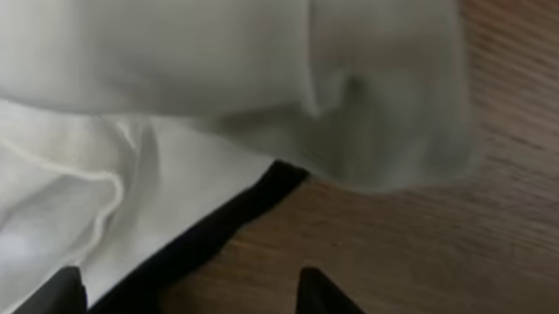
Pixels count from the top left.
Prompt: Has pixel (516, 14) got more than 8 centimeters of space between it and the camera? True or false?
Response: True.

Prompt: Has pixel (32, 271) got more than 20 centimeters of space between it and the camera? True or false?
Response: False.

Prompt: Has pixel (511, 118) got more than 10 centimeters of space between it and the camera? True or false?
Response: True.

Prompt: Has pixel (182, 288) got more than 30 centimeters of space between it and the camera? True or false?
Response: False.

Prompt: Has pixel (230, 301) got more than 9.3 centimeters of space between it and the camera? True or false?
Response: True.

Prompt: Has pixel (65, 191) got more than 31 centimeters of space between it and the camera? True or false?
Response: False.

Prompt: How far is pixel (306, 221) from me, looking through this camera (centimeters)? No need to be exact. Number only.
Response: 17

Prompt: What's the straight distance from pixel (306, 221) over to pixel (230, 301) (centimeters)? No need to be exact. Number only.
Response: 3

